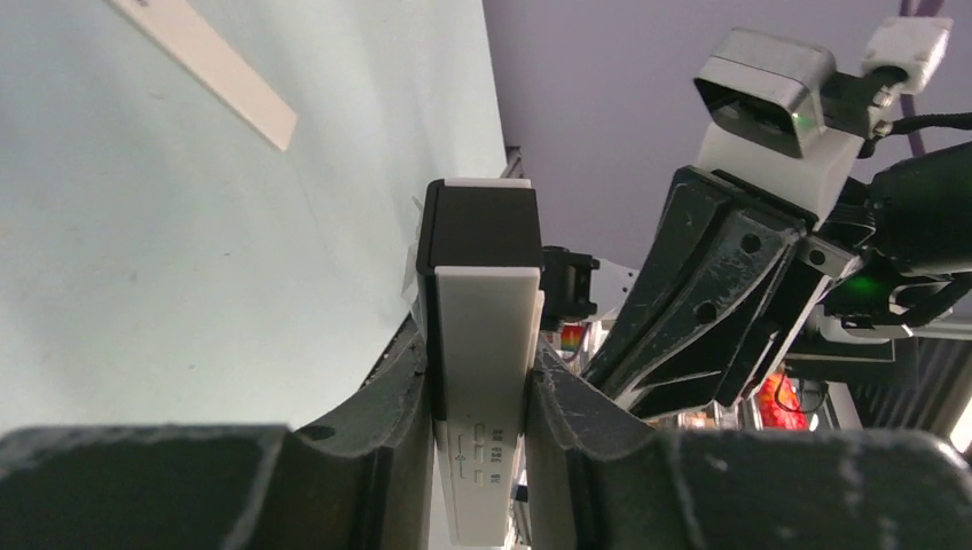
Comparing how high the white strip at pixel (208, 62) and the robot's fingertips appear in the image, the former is higher.
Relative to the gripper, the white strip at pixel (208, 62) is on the left.
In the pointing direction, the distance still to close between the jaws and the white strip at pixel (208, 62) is 165 millimeters.
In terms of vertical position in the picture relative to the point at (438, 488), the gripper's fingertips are further up.
